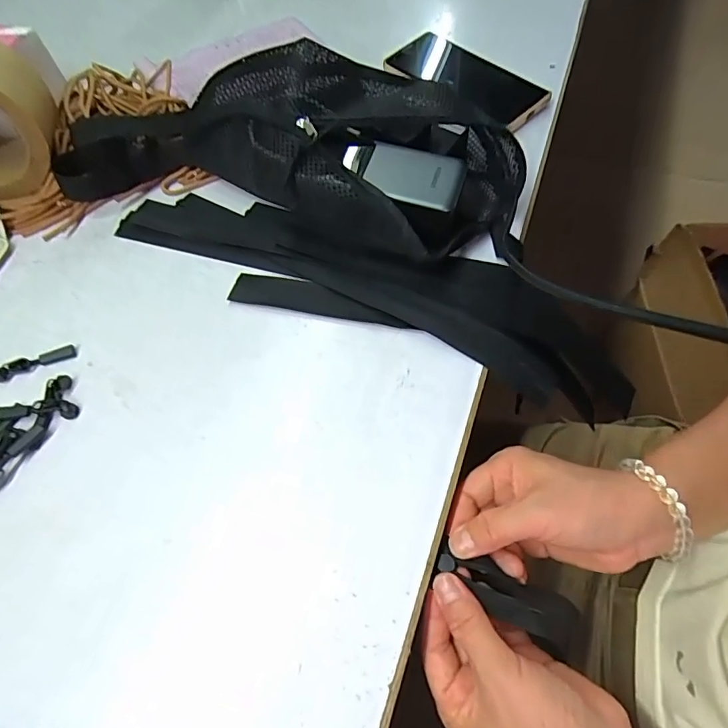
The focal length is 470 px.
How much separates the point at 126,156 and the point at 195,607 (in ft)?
1.186

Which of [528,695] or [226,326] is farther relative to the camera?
[226,326]

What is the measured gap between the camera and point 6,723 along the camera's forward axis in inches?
9.69

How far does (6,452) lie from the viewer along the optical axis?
12.17 inches

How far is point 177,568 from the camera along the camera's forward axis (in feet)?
0.940

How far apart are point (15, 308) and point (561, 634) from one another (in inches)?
17.60

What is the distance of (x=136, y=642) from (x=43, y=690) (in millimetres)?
48

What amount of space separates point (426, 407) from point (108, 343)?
0.242m

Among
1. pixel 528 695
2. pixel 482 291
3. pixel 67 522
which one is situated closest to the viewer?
pixel 528 695

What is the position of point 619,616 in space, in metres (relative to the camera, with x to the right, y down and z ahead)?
(0.170, 0.167, 0.314)

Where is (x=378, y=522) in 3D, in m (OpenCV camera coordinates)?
(0.009, 0.099, 0.297)

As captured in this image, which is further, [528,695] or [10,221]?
[10,221]

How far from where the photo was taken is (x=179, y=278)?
0.381 meters

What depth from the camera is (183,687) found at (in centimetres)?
25.5

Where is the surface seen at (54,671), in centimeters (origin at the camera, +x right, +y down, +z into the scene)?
(-16.9, 16.8, 25.9)

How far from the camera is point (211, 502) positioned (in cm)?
30.5

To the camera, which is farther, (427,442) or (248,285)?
(248,285)

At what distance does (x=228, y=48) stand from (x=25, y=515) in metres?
0.497

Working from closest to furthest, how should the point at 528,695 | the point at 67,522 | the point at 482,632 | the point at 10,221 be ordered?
the point at 528,695, the point at 482,632, the point at 67,522, the point at 10,221

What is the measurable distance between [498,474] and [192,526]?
19.9 cm

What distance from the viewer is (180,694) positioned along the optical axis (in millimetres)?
253

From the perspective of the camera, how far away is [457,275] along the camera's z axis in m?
0.363

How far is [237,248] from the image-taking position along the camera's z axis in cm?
38.8
